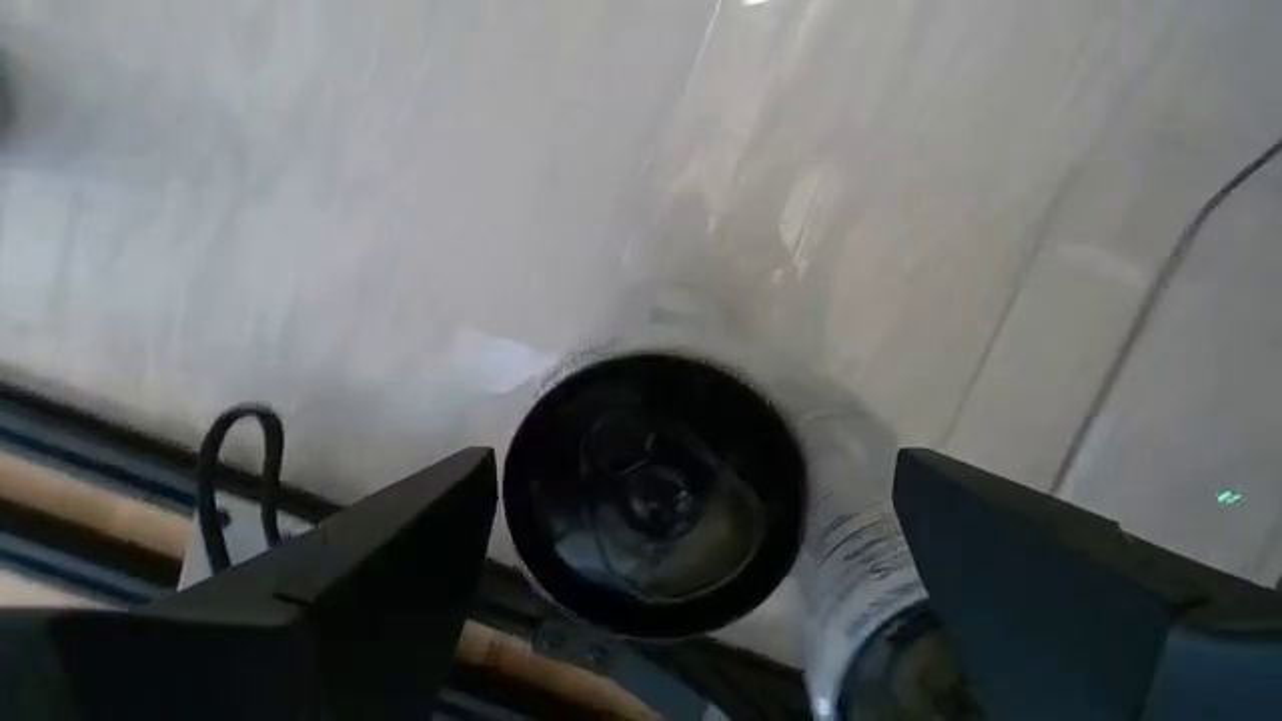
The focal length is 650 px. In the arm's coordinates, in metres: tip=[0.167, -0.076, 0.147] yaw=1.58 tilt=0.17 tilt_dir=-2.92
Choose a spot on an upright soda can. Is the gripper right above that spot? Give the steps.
Upright soda can: pixel (656, 493)
Going straight down, the gripper lands at: (705, 480)
Gap right in the picture ≈ -0.008 m
Gap up in the picture ≈ -0.001 m
Picture right, in the arm's axes = (cos(yaw), sin(yaw)) = (cos(1.58), sin(1.58)) = (-0.009, 1.000)
Picture up, in the arm's axes = (-sin(yaw), cos(yaw)) = (-1.000, -0.009)
Move = gap right × picture right + gap up × picture up = -0.008 × (-0.009, 1.000) + (-0.001) × (-1.000, -0.009) = (0.001, -0.008) m
New position = tip + move = (0.167, -0.076) + (0.001, -0.008) = (0.168, -0.084) m
Length of the move = √(0.001² + (-0.008)²) = 0.008 m
Lined up (within 0.02 m)? 0.008 < 0.02, so yes
